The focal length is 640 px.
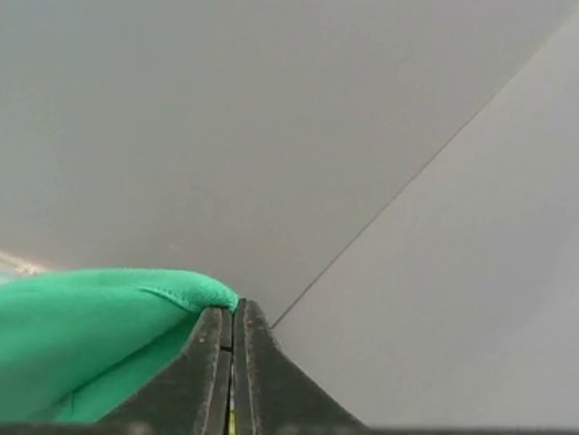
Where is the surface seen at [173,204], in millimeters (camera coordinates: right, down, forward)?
(-128, -14, 697)

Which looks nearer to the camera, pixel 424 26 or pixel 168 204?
pixel 424 26

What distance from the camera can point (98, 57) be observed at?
58.6cm

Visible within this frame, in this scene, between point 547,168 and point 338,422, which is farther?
point 547,168

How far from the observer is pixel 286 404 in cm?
8.7

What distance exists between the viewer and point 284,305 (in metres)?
0.798

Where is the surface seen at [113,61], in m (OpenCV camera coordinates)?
(-0.164, -0.146, 0.588)

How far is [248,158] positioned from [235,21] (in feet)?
0.479

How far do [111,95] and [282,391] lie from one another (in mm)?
565

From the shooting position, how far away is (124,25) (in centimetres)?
56.5

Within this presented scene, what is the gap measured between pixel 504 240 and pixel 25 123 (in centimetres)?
46.3

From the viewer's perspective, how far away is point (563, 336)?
1.403 ft

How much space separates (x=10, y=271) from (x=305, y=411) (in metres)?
0.713

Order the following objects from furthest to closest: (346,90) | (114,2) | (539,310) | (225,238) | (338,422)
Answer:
(225,238), (346,90), (114,2), (539,310), (338,422)

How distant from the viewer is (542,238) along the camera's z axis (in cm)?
48.2

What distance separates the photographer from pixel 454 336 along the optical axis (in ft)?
1.698

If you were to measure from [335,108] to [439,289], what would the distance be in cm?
19.5

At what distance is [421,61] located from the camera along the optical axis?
0.584 metres

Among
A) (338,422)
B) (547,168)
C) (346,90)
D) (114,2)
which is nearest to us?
(338,422)

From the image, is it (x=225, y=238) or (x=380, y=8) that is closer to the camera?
(x=380, y=8)

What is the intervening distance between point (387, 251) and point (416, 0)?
243 mm

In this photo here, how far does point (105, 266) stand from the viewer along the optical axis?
75.9 cm

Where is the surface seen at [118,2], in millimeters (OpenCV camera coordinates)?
(-150, -188, 552)
